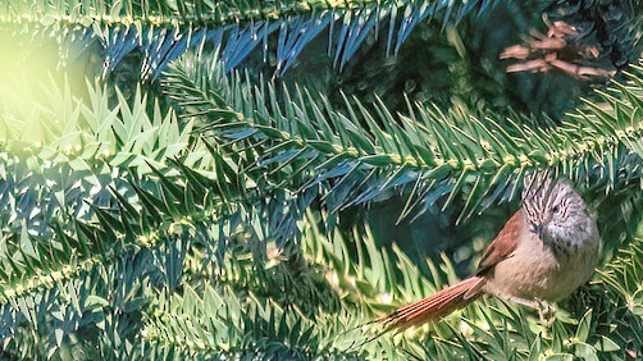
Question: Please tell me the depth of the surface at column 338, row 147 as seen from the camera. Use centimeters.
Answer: 60.7 centimeters

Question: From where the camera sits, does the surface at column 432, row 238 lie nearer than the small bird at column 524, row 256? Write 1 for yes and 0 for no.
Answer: 0

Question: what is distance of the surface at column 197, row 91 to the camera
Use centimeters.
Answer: 60.9 centimeters

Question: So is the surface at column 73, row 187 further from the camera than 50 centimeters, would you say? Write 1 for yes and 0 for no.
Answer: 1

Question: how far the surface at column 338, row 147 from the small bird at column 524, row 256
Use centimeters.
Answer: 27.7 centimeters

